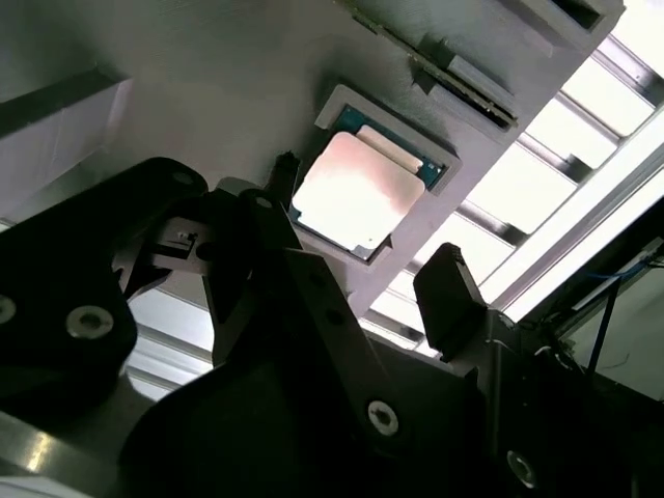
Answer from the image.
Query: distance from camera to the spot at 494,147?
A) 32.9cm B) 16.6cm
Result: B
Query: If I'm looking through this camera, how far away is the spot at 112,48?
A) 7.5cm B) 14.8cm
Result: B
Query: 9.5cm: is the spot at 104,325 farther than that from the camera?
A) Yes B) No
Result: B
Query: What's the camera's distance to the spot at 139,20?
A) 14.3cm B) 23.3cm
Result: A
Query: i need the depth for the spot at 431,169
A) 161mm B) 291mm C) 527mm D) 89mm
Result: A
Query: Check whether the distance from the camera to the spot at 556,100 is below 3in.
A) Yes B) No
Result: B
